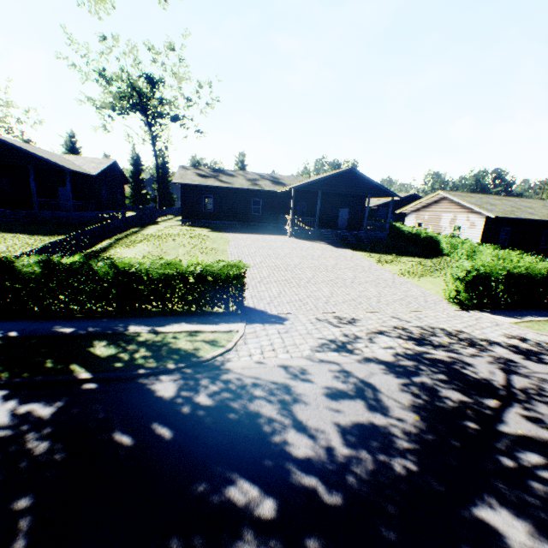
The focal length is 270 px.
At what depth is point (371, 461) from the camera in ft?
14.4

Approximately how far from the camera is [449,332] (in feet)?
31.3

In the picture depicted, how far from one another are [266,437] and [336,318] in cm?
611

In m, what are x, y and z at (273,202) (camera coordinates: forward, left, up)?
(29.20, 0.05, 7.62)

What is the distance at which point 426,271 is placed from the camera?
17.5 meters

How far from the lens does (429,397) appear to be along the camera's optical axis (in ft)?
19.9

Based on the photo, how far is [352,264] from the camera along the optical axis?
1827 centimetres

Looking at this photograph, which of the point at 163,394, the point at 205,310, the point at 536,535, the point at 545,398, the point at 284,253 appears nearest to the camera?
the point at 536,535

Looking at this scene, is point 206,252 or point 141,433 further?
point 206,252

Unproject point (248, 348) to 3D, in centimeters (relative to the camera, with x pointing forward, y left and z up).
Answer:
(759, 70, -208)

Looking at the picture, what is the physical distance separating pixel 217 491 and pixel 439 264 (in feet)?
75.0

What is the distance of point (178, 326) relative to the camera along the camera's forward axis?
8508 mm

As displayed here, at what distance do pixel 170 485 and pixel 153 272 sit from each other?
256 inches

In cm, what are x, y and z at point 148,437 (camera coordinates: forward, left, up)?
(459, 210, -273)

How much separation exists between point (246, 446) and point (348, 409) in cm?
221

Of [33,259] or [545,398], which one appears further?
[33,259]

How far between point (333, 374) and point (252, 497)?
137 inches

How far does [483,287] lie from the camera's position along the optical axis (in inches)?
468

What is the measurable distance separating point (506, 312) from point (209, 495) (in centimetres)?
1383

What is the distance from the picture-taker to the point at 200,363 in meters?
6.74

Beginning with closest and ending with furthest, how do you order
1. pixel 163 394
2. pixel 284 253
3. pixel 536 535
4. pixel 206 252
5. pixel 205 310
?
pixel 536 535 → pixel 163 394 → pixel 205 310 → pixel 206 252 → pixel 284 253

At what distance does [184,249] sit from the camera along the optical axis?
57.5ft

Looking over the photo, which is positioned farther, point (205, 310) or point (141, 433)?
point (205, 310)
